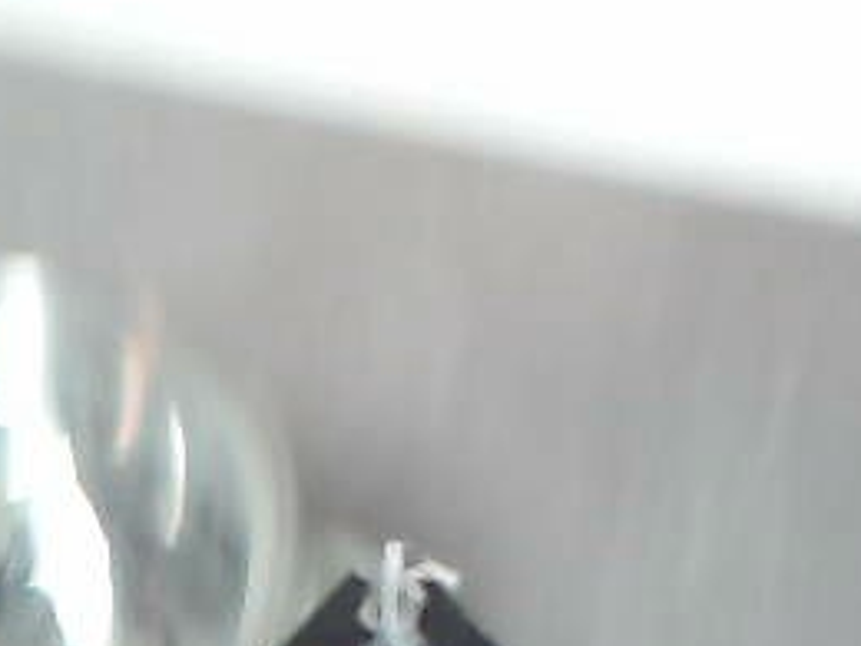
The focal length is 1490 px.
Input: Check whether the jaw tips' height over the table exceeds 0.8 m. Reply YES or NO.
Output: NO
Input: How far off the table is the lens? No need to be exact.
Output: ~0.51 m
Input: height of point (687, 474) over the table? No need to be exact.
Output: ~0.00 m
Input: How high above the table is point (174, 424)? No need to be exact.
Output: ~0.12 m
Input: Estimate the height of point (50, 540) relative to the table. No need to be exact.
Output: ~0.05 m
